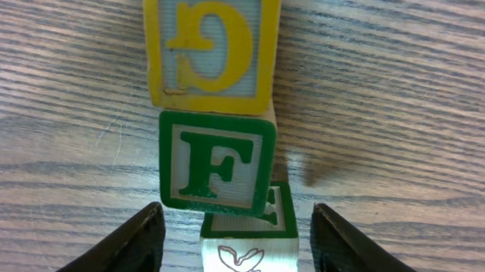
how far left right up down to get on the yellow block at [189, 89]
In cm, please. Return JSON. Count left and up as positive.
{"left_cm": 1.1, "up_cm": 4.9}

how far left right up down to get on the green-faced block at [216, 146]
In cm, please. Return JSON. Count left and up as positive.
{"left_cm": 0.5, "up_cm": 3.4}

